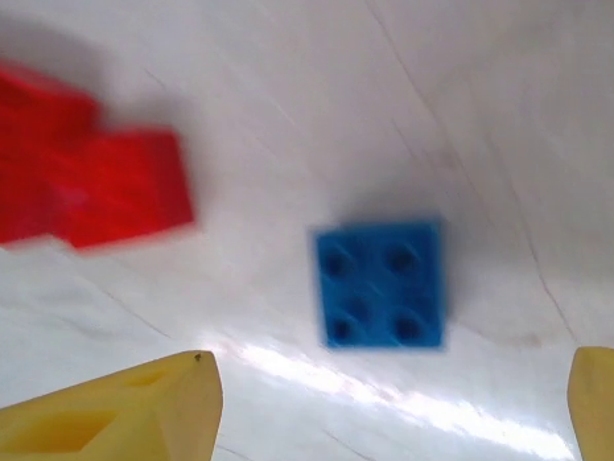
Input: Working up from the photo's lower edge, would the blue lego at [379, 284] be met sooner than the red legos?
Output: Yes.
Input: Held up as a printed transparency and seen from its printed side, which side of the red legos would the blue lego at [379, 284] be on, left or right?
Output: Right.
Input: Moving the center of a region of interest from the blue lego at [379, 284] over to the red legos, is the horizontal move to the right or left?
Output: Left.
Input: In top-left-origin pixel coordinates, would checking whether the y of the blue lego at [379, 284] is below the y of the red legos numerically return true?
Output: No.
